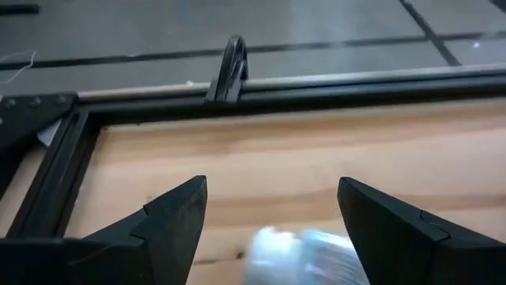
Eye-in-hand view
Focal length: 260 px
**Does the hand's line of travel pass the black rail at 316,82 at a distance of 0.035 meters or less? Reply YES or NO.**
NO

